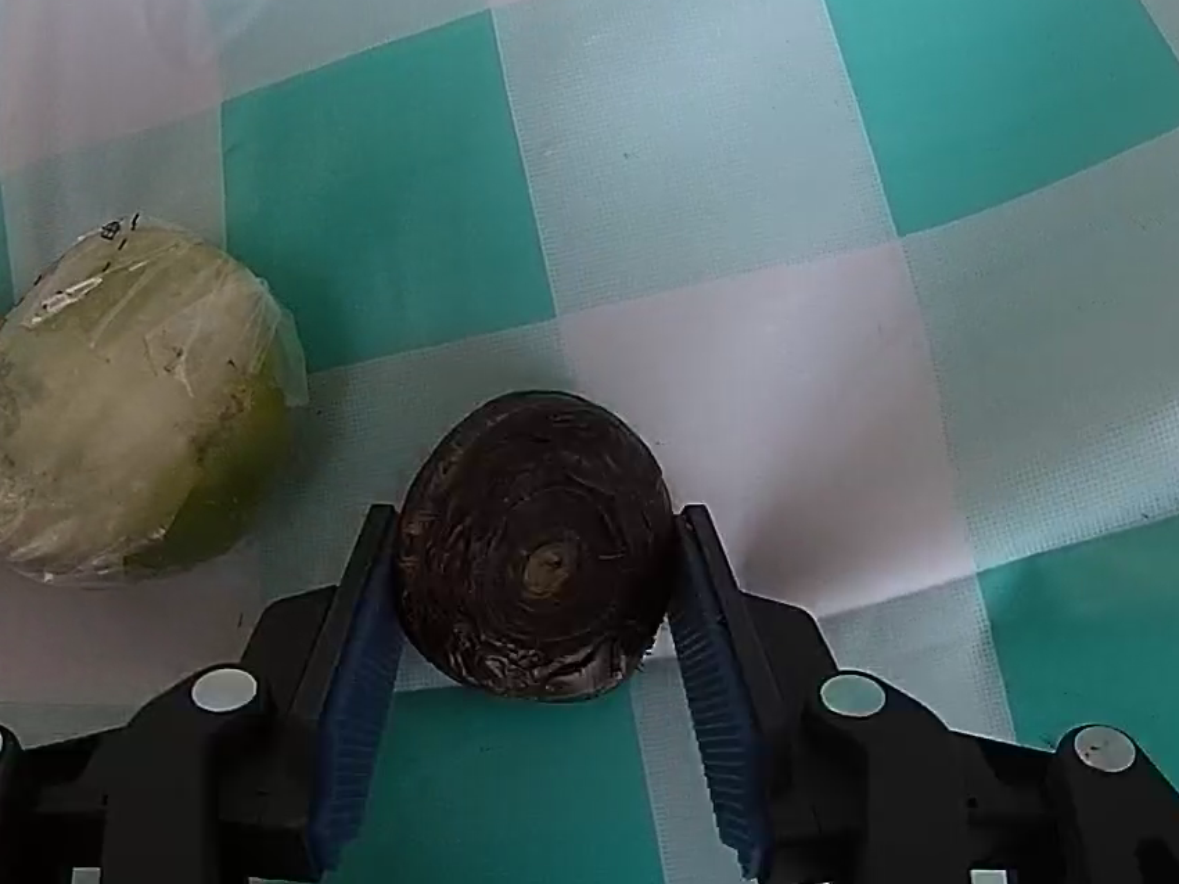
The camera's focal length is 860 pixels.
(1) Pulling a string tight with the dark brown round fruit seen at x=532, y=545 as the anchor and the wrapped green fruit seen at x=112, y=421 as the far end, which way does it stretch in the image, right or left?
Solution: left
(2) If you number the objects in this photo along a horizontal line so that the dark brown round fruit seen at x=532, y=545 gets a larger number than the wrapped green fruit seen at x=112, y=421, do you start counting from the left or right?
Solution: left
